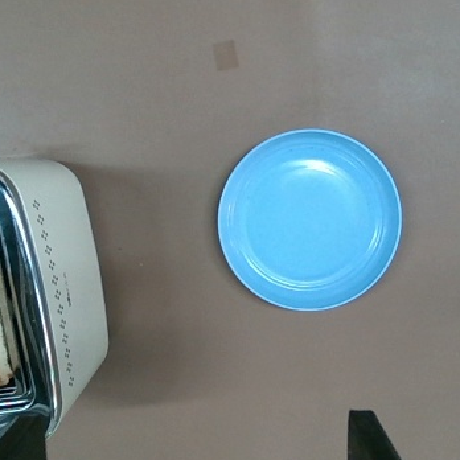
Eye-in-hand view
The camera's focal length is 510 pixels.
Prompt: Straight-line distance, gripper fingertips to the cream toaster, in cm? Round it. Number only.
Response: 33

Prompt: Advance the TCP 20 cm along its approach direction: would it remain short of the blue plate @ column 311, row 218?
Response: yes

Prompt: Left or right: where is the blue plate relative to the jaws?
Response: right

